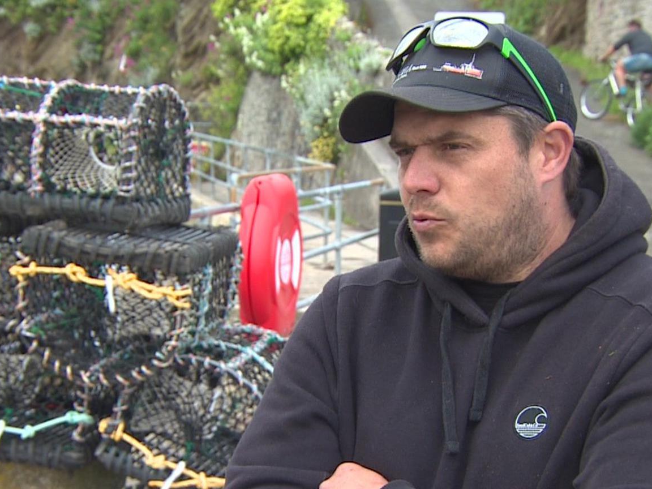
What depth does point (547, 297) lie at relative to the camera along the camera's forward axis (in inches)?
60.4

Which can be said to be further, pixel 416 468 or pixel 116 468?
pixel 116 468

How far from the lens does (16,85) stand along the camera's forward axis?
3.20 m

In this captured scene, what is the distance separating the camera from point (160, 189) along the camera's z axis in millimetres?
2976

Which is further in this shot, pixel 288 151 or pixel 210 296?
pixel 288 151

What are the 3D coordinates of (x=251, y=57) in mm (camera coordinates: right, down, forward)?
(-1369, -3441, 15259)

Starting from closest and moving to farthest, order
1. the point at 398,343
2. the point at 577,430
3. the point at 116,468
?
the point at 577,430, the point at 398,343, the point at 116,468

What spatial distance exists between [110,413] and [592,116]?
11662 millimetres

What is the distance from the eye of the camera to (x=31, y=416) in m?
3.02

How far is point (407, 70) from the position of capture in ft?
5.35

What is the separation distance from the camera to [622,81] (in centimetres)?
1266

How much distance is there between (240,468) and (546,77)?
0.97 meters

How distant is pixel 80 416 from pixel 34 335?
33cm

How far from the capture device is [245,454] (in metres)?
1.70

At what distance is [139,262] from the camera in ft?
8.94

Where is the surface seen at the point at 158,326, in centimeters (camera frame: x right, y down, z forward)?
(-59, 29, 292)

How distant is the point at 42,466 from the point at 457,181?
7.24ft

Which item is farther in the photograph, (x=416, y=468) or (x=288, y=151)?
(x=288, y=151)

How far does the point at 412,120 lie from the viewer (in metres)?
1.60

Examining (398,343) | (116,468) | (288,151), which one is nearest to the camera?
(398,343)

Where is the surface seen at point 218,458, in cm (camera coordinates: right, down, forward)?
(-37, 73, 282)

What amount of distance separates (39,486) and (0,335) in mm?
610

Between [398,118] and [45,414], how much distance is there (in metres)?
2.03
